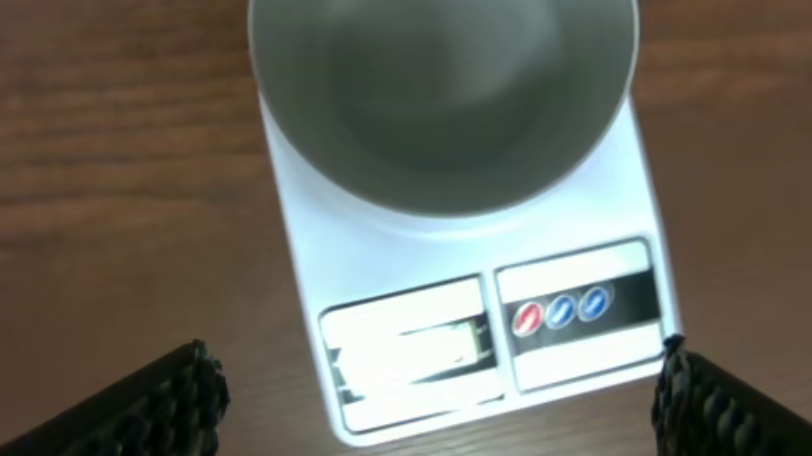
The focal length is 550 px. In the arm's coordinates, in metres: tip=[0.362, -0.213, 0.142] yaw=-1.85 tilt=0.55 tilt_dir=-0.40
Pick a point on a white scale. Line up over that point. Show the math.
White scale: at (418, 284)
Going straight down, the gripper lands at: (416, 301)
Offset right in the picture ≈ 0.000 m
Offset up in the picture ≈ 0.006 m
Picture right, in the arm's axes = (cos(yaw), sin(yaw)) = (cos(-1.85), sin(-1.85)) = (-0.276, -0.961)
Picture up, in the arm's axes = (-sin(yaw), cos(yaw)) = (0.961, -0.276)
Move = offset right × picture right + offset up × picture up = 0.000 × (-0.276, -0.961) + 0.006 × (0.961, -0.276) = (0.006, -0.002) m
New position = tip + move = (0.362, -0.213) + (0.006, -0.002) = (0.368, -0.215) m
Length of the move = √(0.006² + (-0.002)²) = 0.006 m
Lined up before the move (within 0.02 m)? 0.006 < 0.02, so yes
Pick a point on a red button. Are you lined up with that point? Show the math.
Red button: at (530, 313)
Going straight down, the gripper lands at: (416, 301)
Offset right in the picture ≈ 0.047 m
Offset up in the picture ≈ -0.005 m
Picture right, in the arm's axes = (cos(yaw), sin(yaw)) = (cos(-1.85), sin(-1.85)) = (-0.276, -0.961)
Picture up, in the arm's axes = (-sin(yaw), cos(yaw)) = (0.961, -0.276)
Move = offset right × picture right + offset up × picture up = 0.047 × (-0.276, -0.961) + (-0.005) × (0.961, -0.276) = (-0.018, -0.044) m
New position = tip + move = (0.362, -0.213) + (-0.018, -0.044) = (0.344, -0.257) m
Length of the move = √((-0.018)² + (-0.044)²) = 0.048 m
Lined up (within 0.02 m)? 0.048 ≥ 0.02, so no
